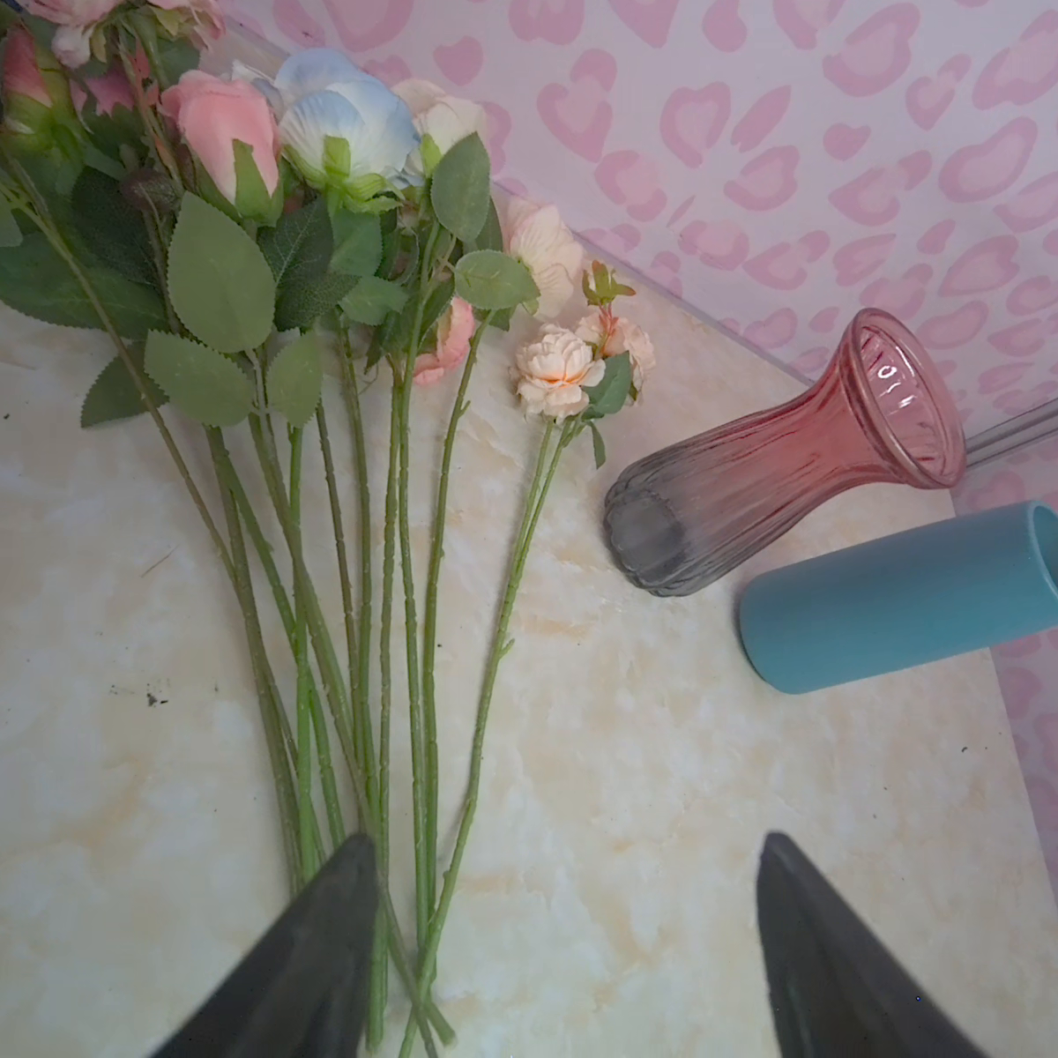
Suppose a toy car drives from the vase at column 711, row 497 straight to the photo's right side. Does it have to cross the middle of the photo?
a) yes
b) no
b
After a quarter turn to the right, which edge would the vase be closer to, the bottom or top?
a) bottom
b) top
a
